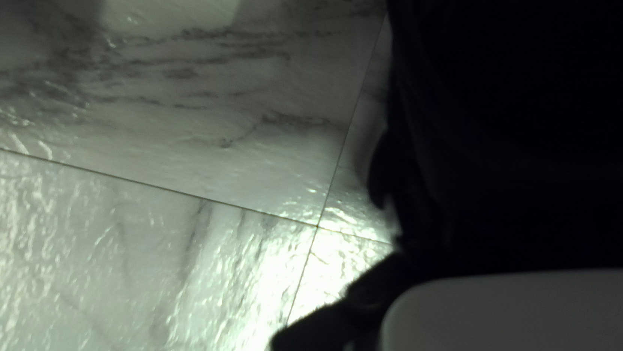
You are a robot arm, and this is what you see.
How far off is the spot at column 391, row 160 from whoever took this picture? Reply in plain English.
The camera's distance to the spot at column 391, row 160 comes out to 173 millimeters.
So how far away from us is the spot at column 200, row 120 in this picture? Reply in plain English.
Relative to the camera, the spot at column 200, row 120 sits at a depth of 145 millimeters.
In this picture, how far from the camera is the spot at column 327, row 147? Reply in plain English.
In camera coordinates, the spot at column 327, row 147 has a depth of 162 millimeters.
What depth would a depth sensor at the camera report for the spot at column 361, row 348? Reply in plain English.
The spot at column 361, row 348 has a depth from the camera of 97 millimeters.
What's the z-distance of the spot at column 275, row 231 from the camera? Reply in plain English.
The spot at column 275, row 231 lies at roughly 161 millimeters from the camera.
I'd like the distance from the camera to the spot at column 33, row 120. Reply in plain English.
Looking through the camera, the spot at column 33, row 120 is about 129 millimeters away.
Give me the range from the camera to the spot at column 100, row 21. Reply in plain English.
The distance from the camera to the spot at column 100, row 21 is 131 millimeters.
